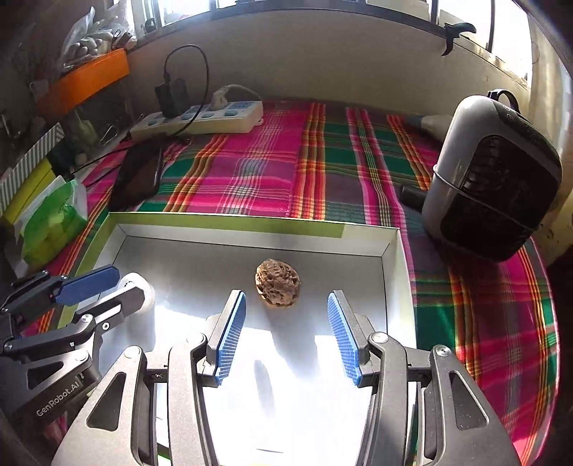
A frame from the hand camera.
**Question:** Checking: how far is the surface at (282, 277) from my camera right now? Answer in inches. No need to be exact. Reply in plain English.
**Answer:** The camera is separated from the surface at (282, 277) by 5 inches.

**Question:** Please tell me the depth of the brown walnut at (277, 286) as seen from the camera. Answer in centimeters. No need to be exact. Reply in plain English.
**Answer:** The brown walnut at (277, 286) lies at roughly 12 centimeters from the camera.

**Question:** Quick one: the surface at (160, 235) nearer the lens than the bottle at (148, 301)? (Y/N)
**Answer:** N.

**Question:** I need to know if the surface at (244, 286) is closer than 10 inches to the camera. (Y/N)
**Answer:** Y.

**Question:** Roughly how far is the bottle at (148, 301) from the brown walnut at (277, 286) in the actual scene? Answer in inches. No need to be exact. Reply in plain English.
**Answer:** A straight line from the bottle at (148, 301) to the brown walnut at (277, 286) would be 4 inches long.

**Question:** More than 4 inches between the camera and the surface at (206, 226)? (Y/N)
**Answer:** Y.

